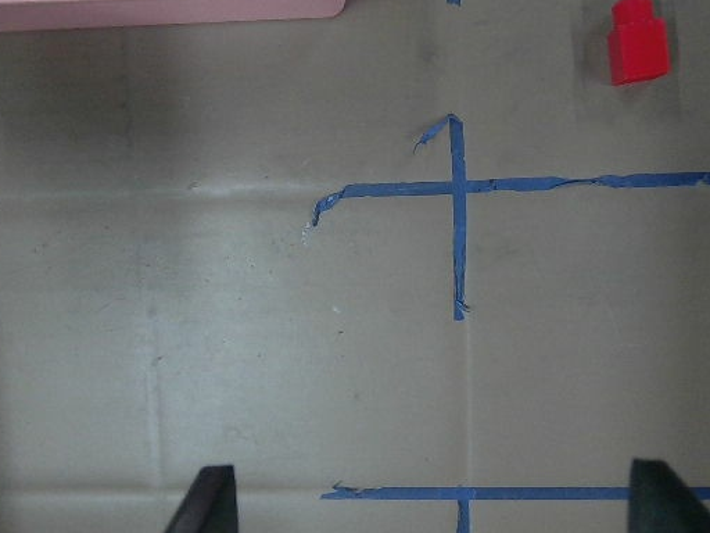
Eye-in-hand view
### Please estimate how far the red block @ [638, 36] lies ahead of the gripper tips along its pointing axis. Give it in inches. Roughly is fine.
The red block @ [638, 36] lies ahead of the gripper tips, along the gripper axis, by 12 inches.

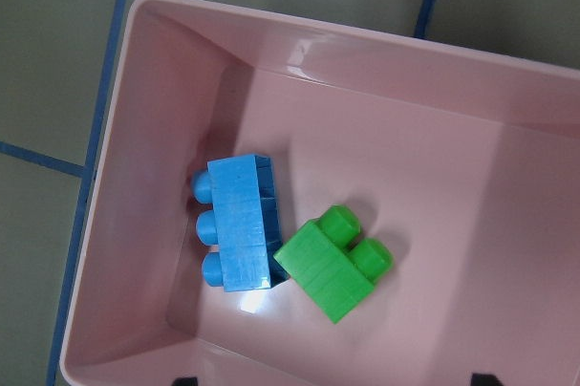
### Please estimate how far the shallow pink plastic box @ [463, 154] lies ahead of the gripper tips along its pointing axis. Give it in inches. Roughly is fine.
The shallow pink plastic box @ [463, 154] lies ahead of the gripper tips, along the gripper axis, by 6 inches.

